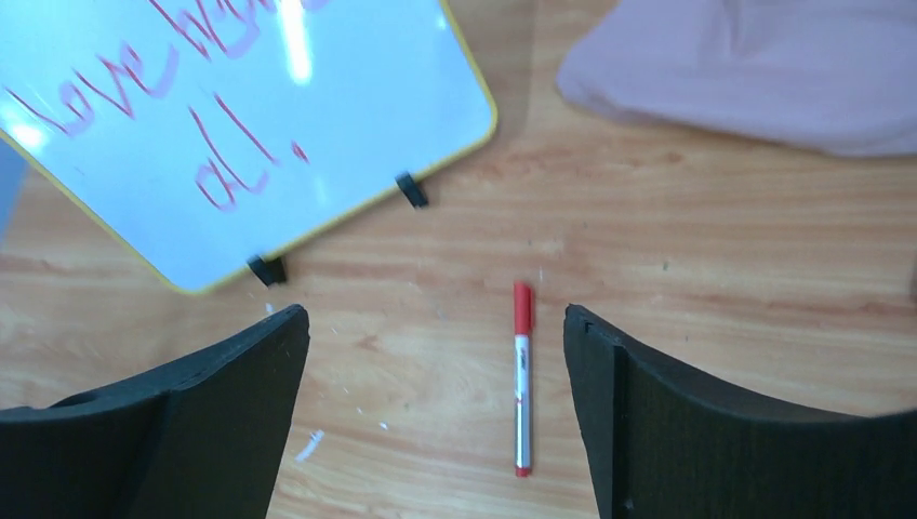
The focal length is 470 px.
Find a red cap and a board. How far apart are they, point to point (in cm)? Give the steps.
Red cap: at (520, 289), depth ≈ 36.4 cm
Board: at (224, 119), depth ≈ 36.3 cm
Gap in the image plane ≈ 26.7 cm
Depth gap = 36.4 - 36.3 = 0.1 cm
Total distance = √(gap in the image plane² + depth gap²) = √(26.7² + 0.1²) = 26.7 cm
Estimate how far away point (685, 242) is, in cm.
34.1
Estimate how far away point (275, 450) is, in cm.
12.2
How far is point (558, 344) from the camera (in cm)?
35.2
